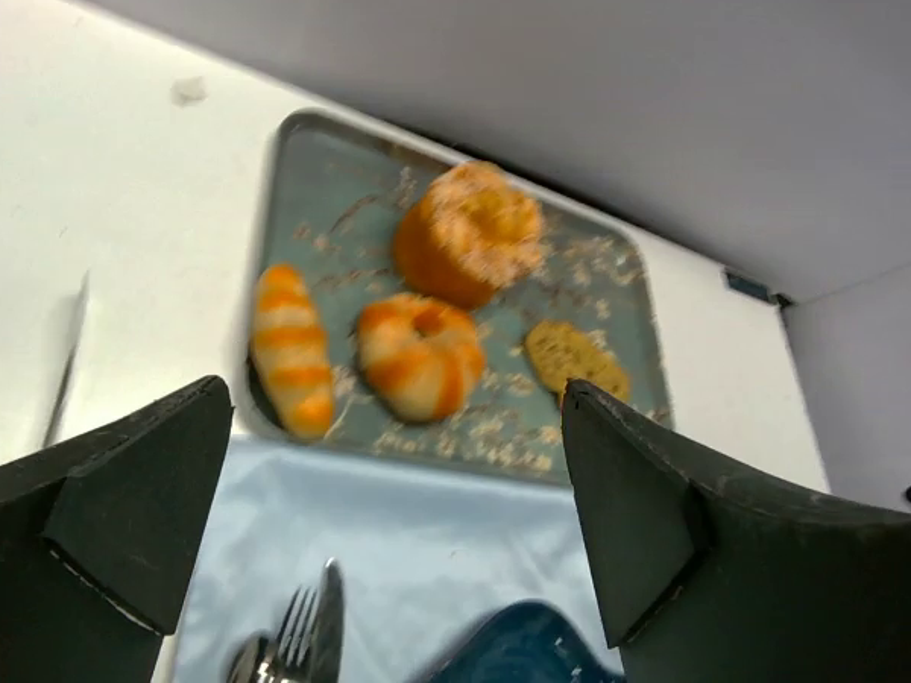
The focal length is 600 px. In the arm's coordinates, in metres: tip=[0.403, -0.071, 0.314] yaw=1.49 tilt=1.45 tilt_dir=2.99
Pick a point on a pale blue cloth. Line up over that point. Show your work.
Pale blue cloth: at (438, 547)
Going straight down, the gripper lands at: (168, 559)
Error right in the image ≈ 0.191 m
Error up in the image ≈ 0.027 m
Image right, in the arm's axes = (cos(yaw), sin(yaw)) = (cos(1.49), sin(1.49)) = (0.081, 0.997)
Image up, in the arm's axes = (-sin(yaw), cos(yaw)) = (-0.997, 0.081)
Move = error right · image right + error up · image up = 0.191 · (0.081, 0.997) + 0.027 · (-0.997, 0.081) = (-0.011, 0.193) m
Goal = tip + move = (0.403, -0.071) + (-0.011, 0.193) = (0.392, 0.122) m
Length of the move = √((-0.011)² + 0.193²) = 0.193 m
Lined up before moving (within 0.02 m)? 0.193 ≥ 0.02, so no
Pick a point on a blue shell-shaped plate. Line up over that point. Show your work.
Blue shell-shaped plate: at (526, 644)
Going straight down, the gripper lands at: (168, 559)
Error right in the image ≈ 0.255 m
Error up in the image ≈ -0.039 m
Image right, in the arm's axes = (cos(yaw), sin(yaw)) = (cos(1.49), sin(1.49)) = (0.081, 0.997)
Image up, in the arm's axes = (-sin(yaw), cos(yaw)) = (-0.997, 0.081)
Move = error right · image right + error up · image up = 0.255 · (0.081, 0.997) + (-0.039) · (-0.997, 0.081) = (0.060, 0.251) m
Goal = tip + move = (0.403, -0.071) + (0.060, 0.251) = (0.463, 0.180) m
Length of the move = √(0.060² + 0.251²) = 0.258 m
Lined up before moving (within 0.02 m)? 0.258 ≥ 0.02, so no
